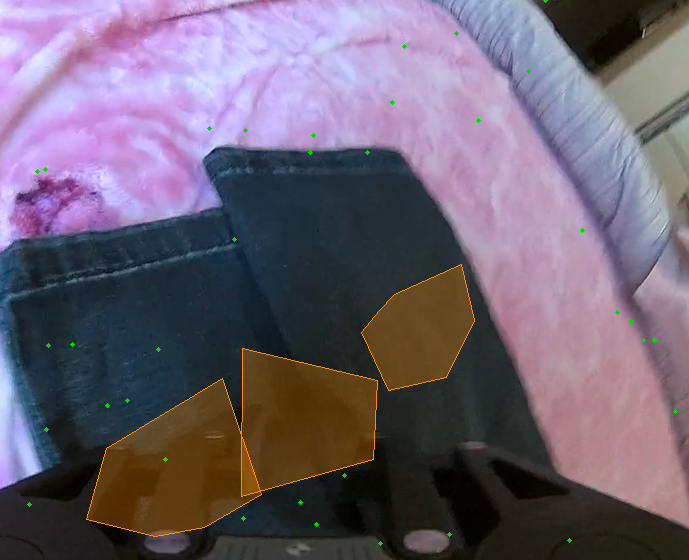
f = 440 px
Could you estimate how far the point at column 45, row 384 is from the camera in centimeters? 11.1
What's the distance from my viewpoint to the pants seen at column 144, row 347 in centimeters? 13.7
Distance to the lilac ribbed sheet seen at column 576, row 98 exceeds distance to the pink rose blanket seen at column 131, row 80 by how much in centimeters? 42.6
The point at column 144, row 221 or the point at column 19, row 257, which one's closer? point at column 19, row 257
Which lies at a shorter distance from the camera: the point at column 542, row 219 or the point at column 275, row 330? point at column 275, row 330
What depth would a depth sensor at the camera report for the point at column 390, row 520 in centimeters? 6.5
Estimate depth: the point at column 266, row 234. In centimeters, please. 19.0
